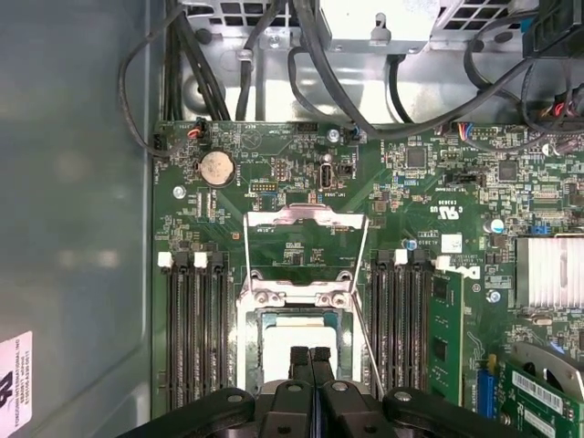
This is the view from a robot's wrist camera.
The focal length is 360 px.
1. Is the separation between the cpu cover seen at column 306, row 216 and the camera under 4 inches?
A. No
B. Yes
A.
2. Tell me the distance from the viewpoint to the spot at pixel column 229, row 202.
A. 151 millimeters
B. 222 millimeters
B.
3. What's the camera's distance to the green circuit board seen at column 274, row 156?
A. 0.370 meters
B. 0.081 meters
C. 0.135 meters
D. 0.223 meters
D.
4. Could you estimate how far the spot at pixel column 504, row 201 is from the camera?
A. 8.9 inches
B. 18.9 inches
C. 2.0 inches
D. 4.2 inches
A.
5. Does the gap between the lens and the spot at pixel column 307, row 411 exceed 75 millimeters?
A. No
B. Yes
B.
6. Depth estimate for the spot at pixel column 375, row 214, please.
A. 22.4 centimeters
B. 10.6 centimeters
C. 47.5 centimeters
A.
